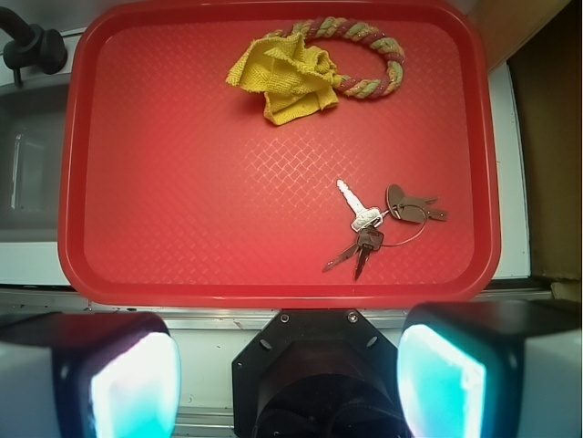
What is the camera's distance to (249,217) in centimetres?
28.6

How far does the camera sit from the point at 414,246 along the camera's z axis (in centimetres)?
27.8

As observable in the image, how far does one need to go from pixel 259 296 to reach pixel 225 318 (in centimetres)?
4.3

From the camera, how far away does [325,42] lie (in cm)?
29.5

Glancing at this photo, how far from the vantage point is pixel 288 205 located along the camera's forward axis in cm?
28.5

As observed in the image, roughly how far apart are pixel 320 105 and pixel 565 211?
0.790 ft

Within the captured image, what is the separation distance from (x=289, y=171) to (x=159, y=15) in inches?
8.32

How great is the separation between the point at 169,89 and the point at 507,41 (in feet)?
1.062

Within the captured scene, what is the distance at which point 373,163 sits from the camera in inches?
11.20

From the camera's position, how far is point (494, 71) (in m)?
0.291

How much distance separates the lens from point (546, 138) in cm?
25.7

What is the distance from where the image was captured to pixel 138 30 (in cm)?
30.3

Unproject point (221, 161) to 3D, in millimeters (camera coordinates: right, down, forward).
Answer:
(-53, -60, 290)

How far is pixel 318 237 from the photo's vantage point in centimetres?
28.2

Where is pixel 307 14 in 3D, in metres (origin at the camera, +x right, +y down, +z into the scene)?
(0.031, -0.211, 0.293)

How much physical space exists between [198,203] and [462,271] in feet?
0.848

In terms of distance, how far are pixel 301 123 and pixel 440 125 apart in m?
0.136

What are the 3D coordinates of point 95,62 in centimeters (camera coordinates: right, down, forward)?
(-19.1, -16.9, 29.9)
